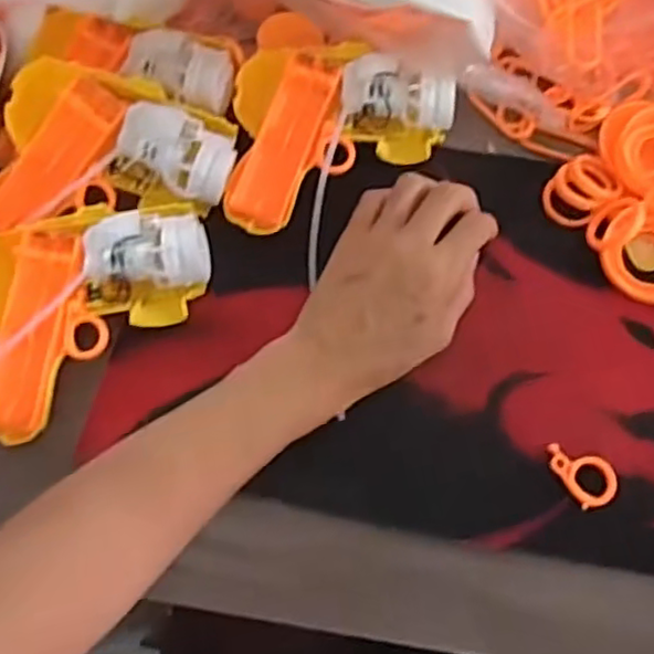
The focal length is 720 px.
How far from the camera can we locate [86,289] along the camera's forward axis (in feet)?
1.316

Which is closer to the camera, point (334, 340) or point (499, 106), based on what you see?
point (334, 340)

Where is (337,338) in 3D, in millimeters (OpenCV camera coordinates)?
(5, 6, 379)

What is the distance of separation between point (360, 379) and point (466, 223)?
106 millimetres

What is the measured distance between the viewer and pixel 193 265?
0.393 m

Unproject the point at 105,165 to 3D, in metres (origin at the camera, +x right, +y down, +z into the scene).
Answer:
(-0.132, -0.096, 0.418)

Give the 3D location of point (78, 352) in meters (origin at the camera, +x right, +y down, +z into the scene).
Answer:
(-0.138, 0.014, 0.400)

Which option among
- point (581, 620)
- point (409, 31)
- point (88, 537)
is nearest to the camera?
point (88, 537)

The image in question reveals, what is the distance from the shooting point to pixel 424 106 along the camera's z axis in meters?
0.419

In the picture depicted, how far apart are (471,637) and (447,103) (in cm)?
29.0

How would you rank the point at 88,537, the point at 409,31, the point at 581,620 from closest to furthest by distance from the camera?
1. the point at 88,537
2. the point at 581,620
3. the point at 409,31

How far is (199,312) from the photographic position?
0.420 m

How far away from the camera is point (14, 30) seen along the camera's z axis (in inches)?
17.29

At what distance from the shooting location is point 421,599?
0.374 m

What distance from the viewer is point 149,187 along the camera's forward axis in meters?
0.431

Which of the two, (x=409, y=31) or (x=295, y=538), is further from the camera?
(x=409, y=31)

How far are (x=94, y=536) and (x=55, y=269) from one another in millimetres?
170

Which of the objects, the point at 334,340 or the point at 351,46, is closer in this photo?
the point at 334,340

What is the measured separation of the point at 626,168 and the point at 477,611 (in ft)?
0.862

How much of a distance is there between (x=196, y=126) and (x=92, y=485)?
21.1 cm

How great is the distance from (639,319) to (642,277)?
0.026 metres

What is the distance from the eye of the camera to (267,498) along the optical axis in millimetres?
381

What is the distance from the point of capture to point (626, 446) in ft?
1.295
